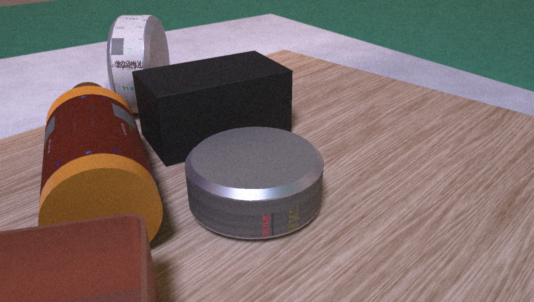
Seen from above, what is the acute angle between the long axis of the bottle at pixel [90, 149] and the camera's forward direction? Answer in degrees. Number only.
21
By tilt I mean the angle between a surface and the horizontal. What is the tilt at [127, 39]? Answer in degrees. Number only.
42
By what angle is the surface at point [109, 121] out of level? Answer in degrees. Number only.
25
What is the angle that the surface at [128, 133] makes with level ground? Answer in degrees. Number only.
46
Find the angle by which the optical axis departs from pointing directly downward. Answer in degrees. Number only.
61
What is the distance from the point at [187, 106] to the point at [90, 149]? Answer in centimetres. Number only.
9.9
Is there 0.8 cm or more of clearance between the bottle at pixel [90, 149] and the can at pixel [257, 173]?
Yes
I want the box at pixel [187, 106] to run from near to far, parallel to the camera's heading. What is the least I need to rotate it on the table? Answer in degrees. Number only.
61
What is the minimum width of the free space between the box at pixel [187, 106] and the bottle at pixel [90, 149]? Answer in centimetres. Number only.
1.1
